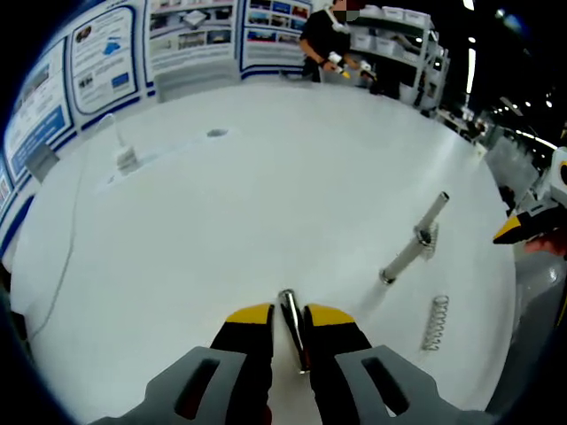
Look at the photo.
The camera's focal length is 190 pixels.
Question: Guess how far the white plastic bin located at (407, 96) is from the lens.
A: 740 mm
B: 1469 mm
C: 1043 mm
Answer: B

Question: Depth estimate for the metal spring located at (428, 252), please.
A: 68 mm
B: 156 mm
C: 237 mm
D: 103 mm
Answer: B

